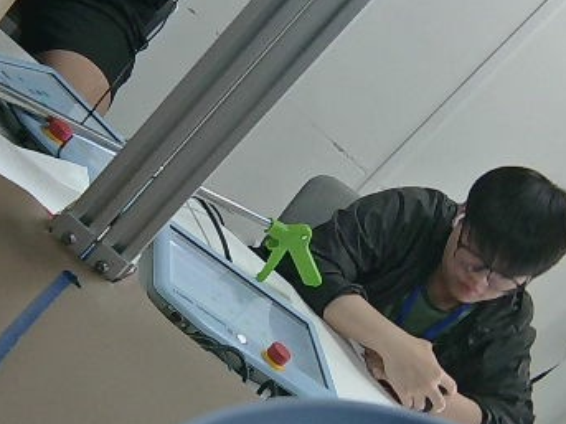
> the camera and point (454,203) less than 3.7 m apart? (Y/N)
Y
> which one is more distant point (398,86) or point (436,302)
point (398,86)
> Does point (431,403) lie beyond 0.76 m of the camera? (Y/N)
Y
> Nearer to camera: point (165,335), or point (485,129)?
point (165,335)
> What's the camera's distance to point (469,111)? No need to be exact.
about 2.5 m
> Let me check the distance from point (165,335) to point (454,203). No need to be exact.
about 1.1 m
